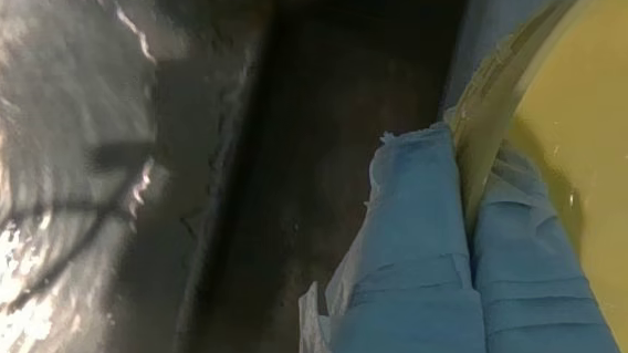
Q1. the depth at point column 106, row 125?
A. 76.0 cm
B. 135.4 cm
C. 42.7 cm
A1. C

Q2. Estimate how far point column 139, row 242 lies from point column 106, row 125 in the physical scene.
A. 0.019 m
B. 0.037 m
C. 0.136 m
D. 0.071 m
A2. D

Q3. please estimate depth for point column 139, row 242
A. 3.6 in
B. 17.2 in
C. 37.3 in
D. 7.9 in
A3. B

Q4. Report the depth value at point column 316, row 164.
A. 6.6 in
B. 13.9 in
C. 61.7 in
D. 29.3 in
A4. B

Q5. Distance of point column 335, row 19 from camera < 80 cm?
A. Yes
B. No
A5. A

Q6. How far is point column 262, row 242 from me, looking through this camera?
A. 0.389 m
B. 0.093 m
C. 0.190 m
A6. A

